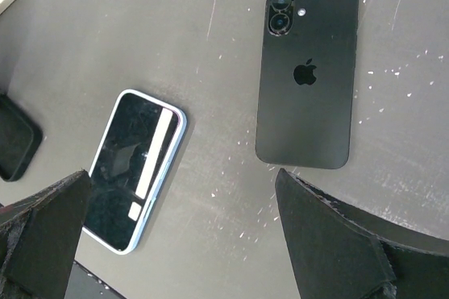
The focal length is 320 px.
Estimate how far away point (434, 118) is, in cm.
22.3
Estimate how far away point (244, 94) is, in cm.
27.7
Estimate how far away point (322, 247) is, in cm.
9.9
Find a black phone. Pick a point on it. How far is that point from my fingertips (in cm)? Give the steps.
Where the fingertips would meet: at (183, 177), depth ~ 14.9 cm
Black phone: at (308, 63), depth ~ 25.2 cm
Forward = object depth - fingertip depth = 25.2 - 14.9 = 10.3 cm
Right of the fingertips ~ 9.8 cm
Down from the fingertips ~ -7.7 cm
Total distance = sqrt(forward**2 + right**2 + down**2) = sqrt(10.3**2 + 9.8**2 + (-7.7)**2) = 16.2 cm
